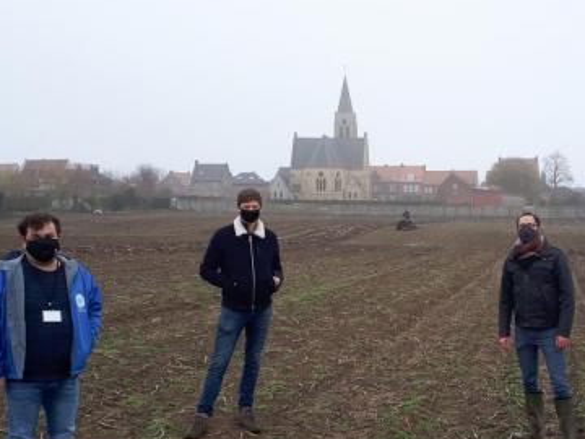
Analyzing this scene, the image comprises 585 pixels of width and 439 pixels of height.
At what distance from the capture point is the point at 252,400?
7170 millimetres

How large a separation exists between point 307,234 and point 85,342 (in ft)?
123

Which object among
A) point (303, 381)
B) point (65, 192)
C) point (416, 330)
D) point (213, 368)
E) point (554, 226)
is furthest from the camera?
point (65, 192)

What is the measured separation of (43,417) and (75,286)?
103 inches

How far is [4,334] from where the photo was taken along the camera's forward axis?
17.1 ft

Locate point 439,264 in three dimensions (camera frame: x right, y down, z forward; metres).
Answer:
(4.88, 1.49, 25.24)

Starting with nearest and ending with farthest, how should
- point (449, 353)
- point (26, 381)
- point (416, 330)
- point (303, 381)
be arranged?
point (26, 381) → point (303, 381) → point (449, 353) → point (416, 330)

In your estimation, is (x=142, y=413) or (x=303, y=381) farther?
(x=303, y=381)

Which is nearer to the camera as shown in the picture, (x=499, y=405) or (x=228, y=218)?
(x=499, y=405)

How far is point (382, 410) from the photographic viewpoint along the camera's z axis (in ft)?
25.6

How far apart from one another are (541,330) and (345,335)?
5.65 m

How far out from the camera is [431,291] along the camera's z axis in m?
17.6

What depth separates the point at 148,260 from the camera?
25.1m

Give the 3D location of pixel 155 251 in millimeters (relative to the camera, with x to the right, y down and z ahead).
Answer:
(-5047, 1206, 29544)

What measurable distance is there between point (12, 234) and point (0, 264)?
30717mm

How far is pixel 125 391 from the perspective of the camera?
8.54 m

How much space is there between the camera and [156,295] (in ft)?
53.6

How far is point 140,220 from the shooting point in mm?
57915

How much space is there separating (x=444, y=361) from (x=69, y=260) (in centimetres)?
607

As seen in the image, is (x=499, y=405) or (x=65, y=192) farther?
(x=65, y=192)

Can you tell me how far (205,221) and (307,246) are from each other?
70.8 feet

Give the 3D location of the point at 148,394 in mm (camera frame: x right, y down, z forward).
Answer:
(-1518, 1871, 8418)

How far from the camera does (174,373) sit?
30.9ft
